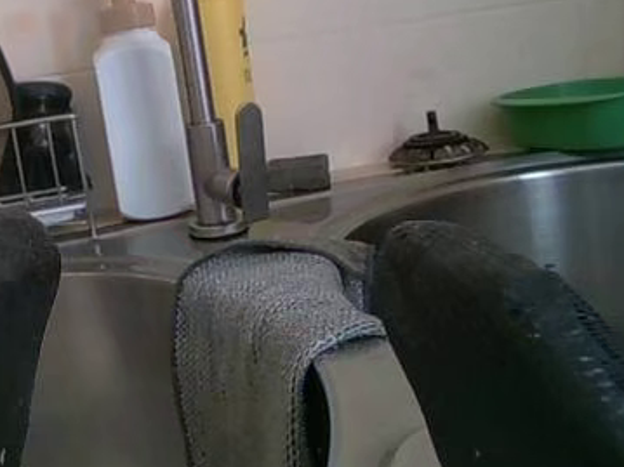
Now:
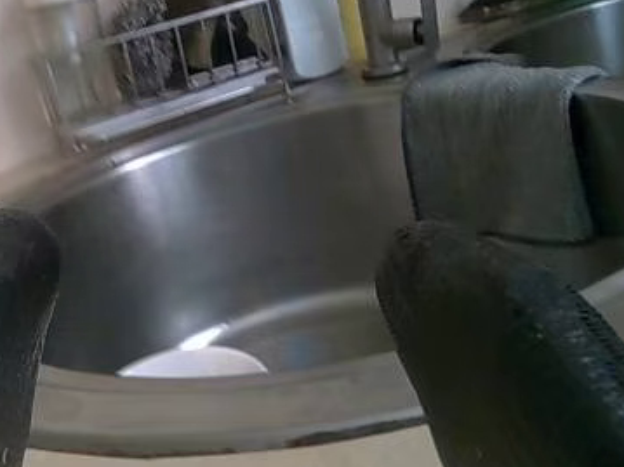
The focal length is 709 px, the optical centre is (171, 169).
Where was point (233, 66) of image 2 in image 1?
[25, 196]
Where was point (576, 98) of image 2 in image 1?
[314, 370]
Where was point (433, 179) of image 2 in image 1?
[198, 406]
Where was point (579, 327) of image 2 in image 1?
on the gripper
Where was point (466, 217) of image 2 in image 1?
out of view
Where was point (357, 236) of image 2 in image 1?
[117, 451]
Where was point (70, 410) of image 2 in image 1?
out of view
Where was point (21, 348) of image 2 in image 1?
on the gripper
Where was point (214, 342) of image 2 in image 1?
out of view
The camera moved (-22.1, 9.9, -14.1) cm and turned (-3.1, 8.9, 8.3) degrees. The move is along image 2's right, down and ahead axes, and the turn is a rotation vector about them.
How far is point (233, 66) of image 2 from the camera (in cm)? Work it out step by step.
Same point in image 1: (25, 196)
Lens distortion: small
Without the rotation = (25, 196) rotated by (3.1, -8.9, -8.3) degrees = (-91, 188)
Disparity in x = -91 - 233 = -324 px
Pixels from centre = -91 - 171 = -262 px
Depth = (focal length * move right - pixels from centre * move ahead) / disparity = (709 * (-22.1) - (-262) * (-14.1)) / (-324) = (-15668.9 - 3694.2) / (-324) = -19363.1 / (-324) = 59.8 cm
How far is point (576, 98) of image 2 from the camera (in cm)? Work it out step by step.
Same point in image 1: (314, 370)
Lens distortion: small
Without the rotation = (314, 370) rotated by (3.1, -8.9, -8.3) degrees = (225, 311)
Disparity in x = 225 - 576 = -351 px
Pixels from centre = 225 - 171 = 54 px
Depth = (focal length * move right - pixels from centre * move ahead) / disparity = (709 * (-22.1) - 54 * (-14.1)) / (-351) = (-15668.9 - (-761.4)) / (-351) = -14907.5 / (-351) = 42.5 cm
